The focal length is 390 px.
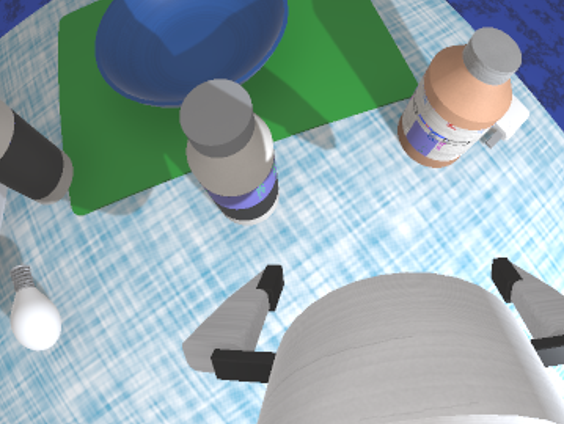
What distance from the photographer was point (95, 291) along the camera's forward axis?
25.7 cm

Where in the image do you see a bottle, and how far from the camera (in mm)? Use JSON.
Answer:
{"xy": [230, 151], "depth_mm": 158}

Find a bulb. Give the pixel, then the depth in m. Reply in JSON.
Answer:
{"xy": [33, 313], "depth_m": 0.220}

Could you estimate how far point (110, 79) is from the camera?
0.807 ft

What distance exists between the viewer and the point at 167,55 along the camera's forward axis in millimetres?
291

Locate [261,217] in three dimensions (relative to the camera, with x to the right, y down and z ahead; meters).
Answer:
(-0.013, 0.004, 0.253)

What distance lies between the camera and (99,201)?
0.881 feet

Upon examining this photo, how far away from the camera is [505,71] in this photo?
164 millimetres

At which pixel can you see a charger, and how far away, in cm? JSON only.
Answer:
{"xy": [508, 123], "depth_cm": 26.0}

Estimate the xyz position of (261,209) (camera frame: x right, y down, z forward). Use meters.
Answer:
(-0.012, -0.001, 0.236)

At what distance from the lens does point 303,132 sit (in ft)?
0.913

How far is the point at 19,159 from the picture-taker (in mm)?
210

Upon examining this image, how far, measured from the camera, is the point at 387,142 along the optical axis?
0.275 m

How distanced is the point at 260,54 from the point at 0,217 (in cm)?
23.3

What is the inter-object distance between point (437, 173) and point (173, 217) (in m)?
0.190

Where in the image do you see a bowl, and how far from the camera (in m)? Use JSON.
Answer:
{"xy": [190, 27], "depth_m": 0.297}
